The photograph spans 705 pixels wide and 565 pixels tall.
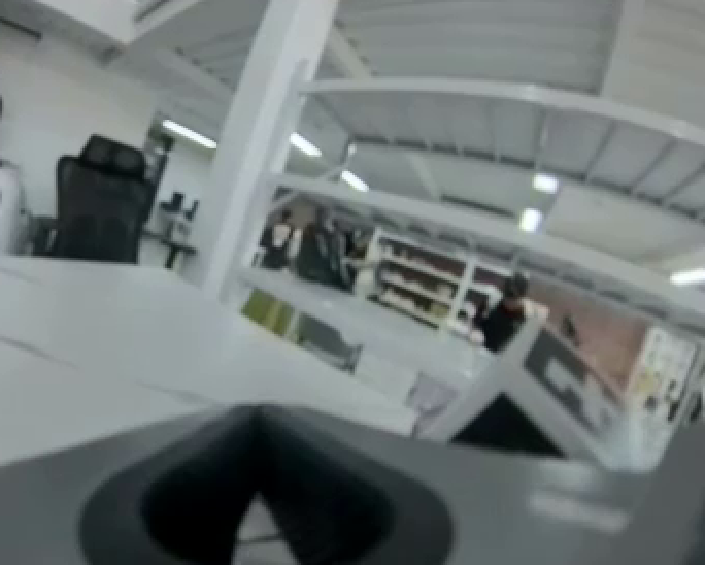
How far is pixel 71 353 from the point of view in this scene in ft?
0.791

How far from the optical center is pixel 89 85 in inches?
99.52

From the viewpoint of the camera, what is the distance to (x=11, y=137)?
1.895 metres

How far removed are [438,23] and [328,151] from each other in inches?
111.34

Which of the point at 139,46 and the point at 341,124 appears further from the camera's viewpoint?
the point at 139,46

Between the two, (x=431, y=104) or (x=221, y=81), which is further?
(x=221, y=81)

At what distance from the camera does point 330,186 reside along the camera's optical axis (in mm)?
1083

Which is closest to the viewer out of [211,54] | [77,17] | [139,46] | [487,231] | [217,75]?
[487,231]

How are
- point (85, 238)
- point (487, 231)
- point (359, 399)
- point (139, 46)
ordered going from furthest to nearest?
1. point (139, 46)
2. point (85, 238)
3. point (487, 231)
4. point (359, 399)

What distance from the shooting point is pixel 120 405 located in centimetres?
22.5

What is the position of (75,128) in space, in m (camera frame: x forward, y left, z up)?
(2.587, 3.425, 1.993)

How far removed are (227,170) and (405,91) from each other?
756mm

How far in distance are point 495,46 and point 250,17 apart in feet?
5.736

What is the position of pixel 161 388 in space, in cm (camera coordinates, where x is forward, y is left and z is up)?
(28.0, 19.5, -12.0)

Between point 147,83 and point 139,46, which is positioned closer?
point 139,46

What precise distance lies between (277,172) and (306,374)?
103.3 centimetres

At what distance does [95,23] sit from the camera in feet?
5.471

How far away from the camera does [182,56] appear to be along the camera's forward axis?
2658 mm

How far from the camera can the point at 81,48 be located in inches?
87.46

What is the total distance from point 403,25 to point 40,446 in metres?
2.697

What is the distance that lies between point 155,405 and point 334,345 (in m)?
1.999

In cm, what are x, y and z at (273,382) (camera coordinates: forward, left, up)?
(40.9, 10.3, -14.0)

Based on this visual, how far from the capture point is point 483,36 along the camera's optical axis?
1797 mm
